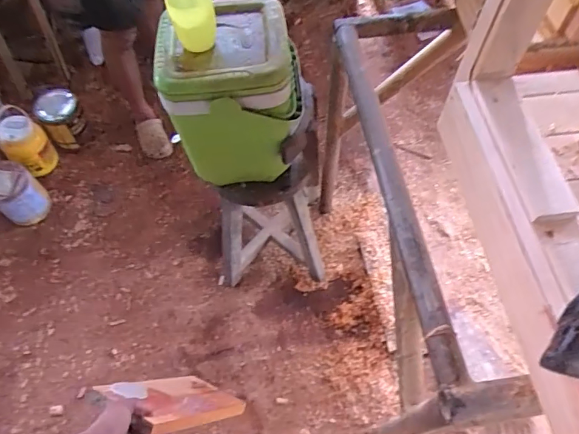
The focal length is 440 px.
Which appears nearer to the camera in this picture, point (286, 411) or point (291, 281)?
point (286, 411)

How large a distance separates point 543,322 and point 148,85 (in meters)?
1.75

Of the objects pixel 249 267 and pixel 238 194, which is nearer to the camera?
pixel 238 194

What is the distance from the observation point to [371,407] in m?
1.33

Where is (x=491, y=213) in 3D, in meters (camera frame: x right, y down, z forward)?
(0.271, -0.005, 0.582)

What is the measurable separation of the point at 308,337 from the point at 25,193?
3.688ft

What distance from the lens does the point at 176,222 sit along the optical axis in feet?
5.63

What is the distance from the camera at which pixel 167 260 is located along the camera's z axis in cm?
162.7

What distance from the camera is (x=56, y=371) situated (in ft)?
4.78

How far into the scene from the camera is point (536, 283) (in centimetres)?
51.4

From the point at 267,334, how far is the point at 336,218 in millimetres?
512

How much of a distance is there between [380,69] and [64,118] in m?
1.49

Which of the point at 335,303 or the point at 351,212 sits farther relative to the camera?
the point at 351,212

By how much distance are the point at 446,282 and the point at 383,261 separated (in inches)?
9.17

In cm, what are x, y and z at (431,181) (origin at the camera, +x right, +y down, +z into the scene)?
(58.5, -14.6, 179.3)

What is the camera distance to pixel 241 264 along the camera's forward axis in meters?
1.48

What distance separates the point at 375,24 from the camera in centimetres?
104.7

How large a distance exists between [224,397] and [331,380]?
55.9cm

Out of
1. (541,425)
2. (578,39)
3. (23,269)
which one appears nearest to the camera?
(578,39)

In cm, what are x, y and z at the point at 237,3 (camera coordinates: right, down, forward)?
(-10.9, -45.2, 93.3)

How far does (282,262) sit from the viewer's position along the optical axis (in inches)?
62.23

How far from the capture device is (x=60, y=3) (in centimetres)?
190.8

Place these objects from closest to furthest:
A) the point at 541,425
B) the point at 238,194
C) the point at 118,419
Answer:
the point at 118,419 → the point at 238,194 → the point at 541,425
